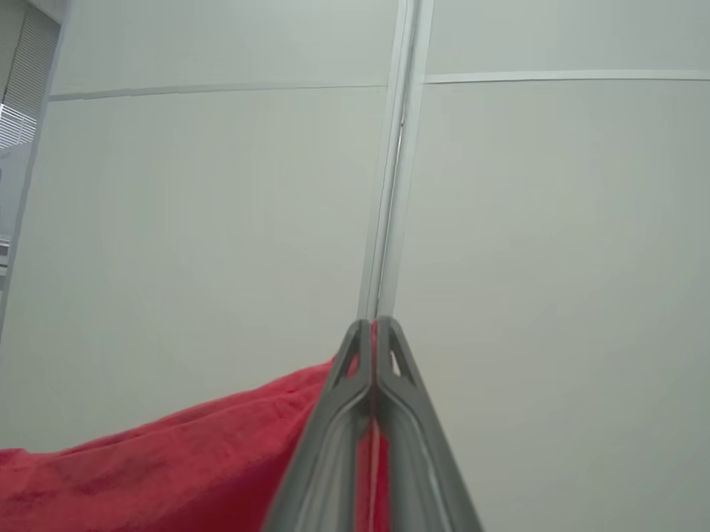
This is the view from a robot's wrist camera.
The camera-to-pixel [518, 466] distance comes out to 56 centimetres.
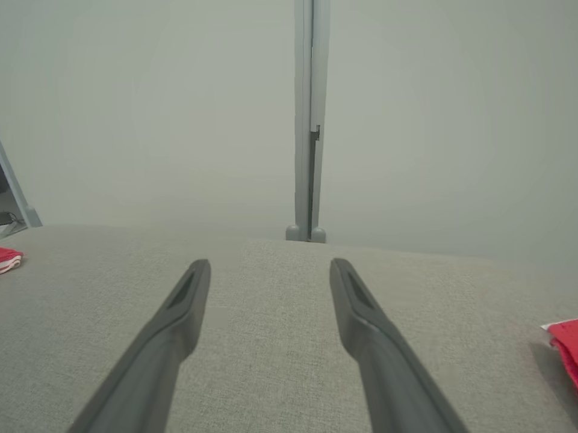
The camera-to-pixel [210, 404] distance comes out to 22 centimetres.
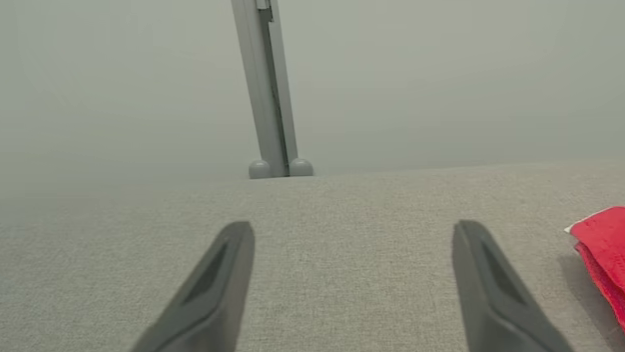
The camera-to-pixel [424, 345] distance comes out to 28 centimetres.
